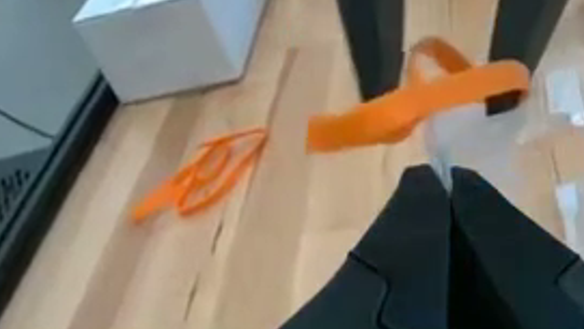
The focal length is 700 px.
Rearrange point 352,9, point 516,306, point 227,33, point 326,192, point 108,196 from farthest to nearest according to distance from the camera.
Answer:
point 227,33, point 108,196, point 326,192, point 352,9, point 516,306

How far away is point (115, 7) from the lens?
0.512 m

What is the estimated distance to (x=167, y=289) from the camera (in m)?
0.406

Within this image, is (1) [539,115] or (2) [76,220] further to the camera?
(2) [76,220]

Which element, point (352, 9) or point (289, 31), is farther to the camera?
point (289, 31)

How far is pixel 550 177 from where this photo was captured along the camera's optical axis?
35.9 cm

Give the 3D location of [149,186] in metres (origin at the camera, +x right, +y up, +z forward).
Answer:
(-0.092, -0.013, 0.483)

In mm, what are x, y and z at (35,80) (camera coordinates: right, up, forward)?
(-820, 278, 2358)

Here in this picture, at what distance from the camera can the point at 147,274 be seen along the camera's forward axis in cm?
42.1

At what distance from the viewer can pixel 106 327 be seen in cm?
40.1

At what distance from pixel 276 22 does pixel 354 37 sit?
17.07 inches

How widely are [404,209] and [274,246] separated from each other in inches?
12.39

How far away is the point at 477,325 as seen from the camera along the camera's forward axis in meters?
0.082

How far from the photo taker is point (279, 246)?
1.307 feet

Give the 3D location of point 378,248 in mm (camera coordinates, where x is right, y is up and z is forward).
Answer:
(10, -9, 77)

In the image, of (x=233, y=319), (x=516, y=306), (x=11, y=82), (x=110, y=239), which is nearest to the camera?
(x=516, y=306)

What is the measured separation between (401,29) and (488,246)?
3.94 inches

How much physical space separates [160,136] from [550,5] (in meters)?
0.406

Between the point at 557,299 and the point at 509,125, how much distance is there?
0.347 m

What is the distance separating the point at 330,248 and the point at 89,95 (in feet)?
0.886

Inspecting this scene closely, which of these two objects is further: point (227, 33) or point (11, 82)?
point (11, 82)

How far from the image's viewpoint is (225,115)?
51.0 cm

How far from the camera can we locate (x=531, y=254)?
74 millimetres
